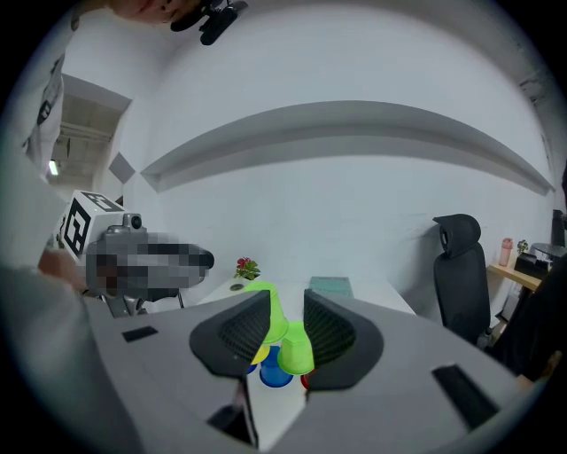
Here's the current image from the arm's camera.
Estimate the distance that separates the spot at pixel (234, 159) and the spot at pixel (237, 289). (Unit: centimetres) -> 64.3 centimetres
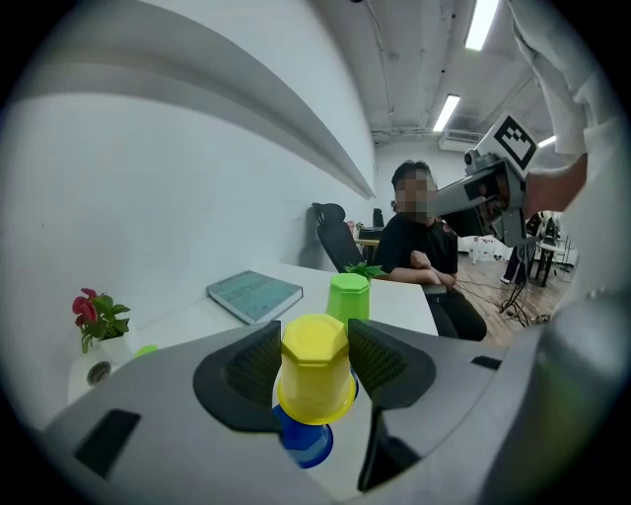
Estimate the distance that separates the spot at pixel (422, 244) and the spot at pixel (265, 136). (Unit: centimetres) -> 82.9 centimetres
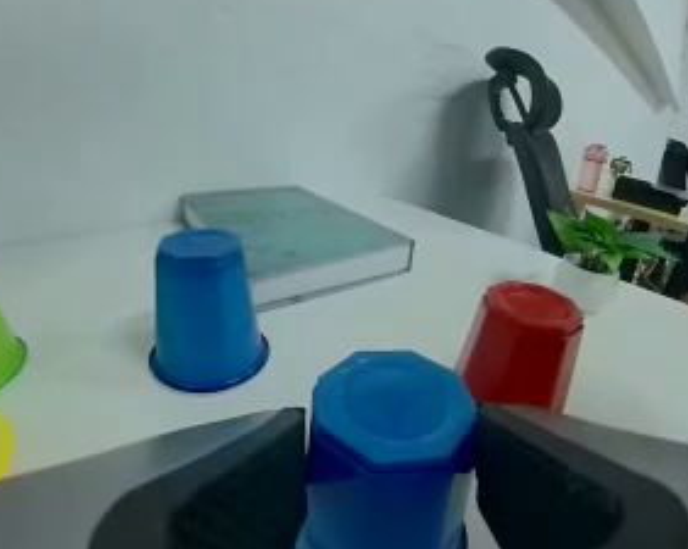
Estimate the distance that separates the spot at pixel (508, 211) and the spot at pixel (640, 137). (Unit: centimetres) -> 207.9 centimetres
